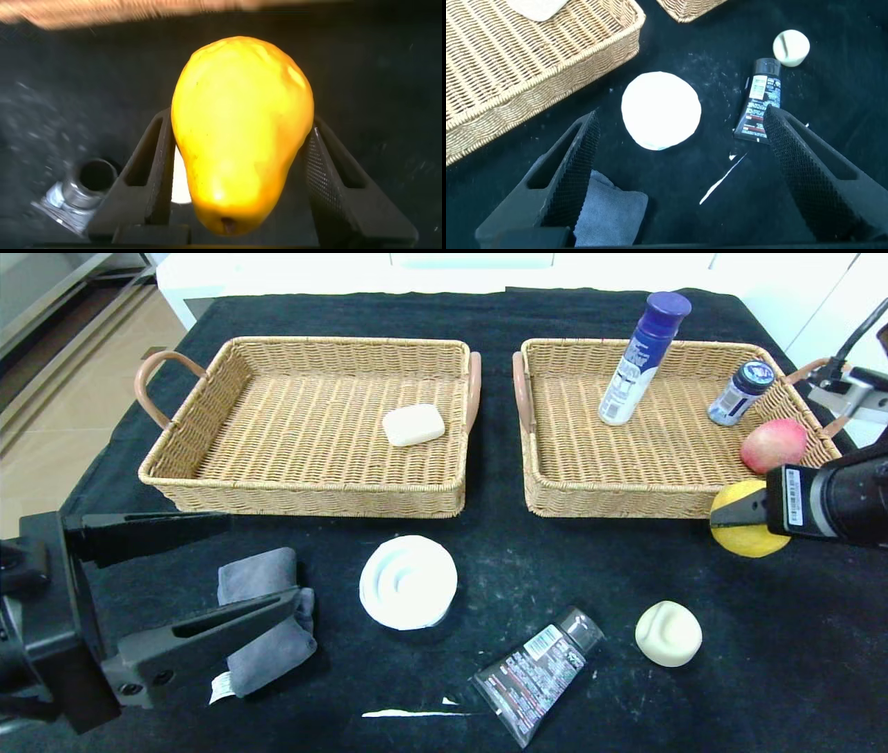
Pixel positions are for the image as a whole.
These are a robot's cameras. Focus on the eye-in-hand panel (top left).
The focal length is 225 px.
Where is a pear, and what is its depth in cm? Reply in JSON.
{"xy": [241, 131], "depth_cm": 8.7}
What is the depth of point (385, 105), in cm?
20.3
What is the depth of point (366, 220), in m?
0.075
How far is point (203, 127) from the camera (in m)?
0.091
